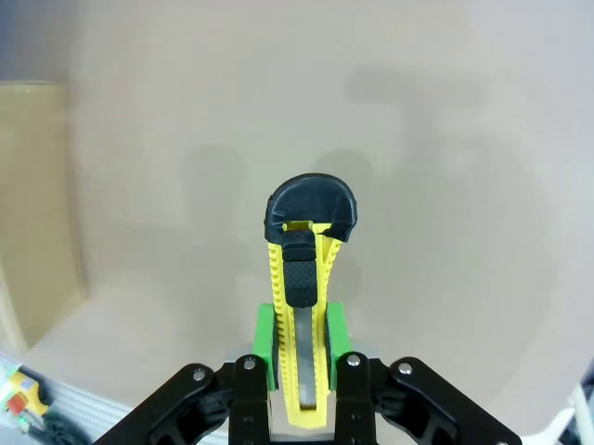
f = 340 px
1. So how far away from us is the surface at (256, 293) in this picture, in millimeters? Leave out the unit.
229
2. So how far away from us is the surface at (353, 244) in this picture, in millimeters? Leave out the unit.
210
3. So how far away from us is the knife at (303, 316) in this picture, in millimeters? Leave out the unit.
142
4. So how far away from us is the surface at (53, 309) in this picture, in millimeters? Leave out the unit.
209
